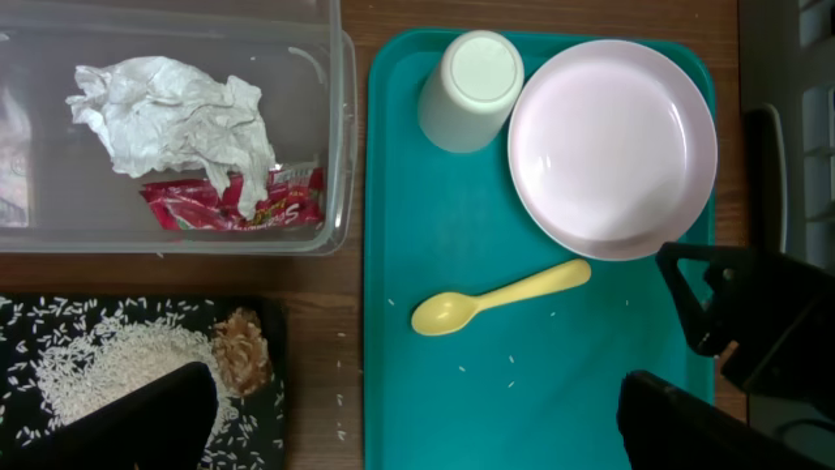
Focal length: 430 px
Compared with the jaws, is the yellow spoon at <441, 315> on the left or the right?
right
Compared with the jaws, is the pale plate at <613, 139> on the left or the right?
right
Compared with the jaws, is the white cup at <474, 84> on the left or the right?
right
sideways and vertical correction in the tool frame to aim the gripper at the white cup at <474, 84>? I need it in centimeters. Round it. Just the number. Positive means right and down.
(4, -4)
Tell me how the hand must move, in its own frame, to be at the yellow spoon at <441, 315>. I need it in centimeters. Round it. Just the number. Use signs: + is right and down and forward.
(2, 14, 21)
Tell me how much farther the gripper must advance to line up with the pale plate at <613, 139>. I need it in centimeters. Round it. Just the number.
30
